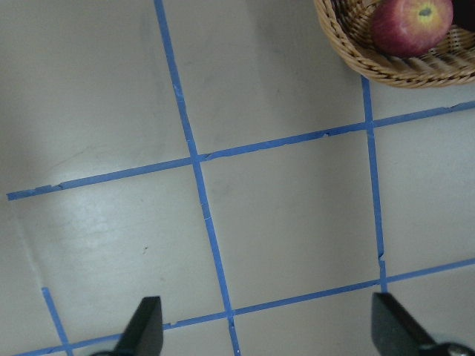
Prompt: how much to nudge the hand left or right for the dark maroon apple located at column 408, row 27
Roughly is fine.
Response: My estimate is 166 mm to the right.

Prompt: vertical offset of the dark maroon apple located at column 408, row 27 from the tool axis in the gripper's own frame? Roughly is fine.
Response: Moving 193 mm up aligns it.

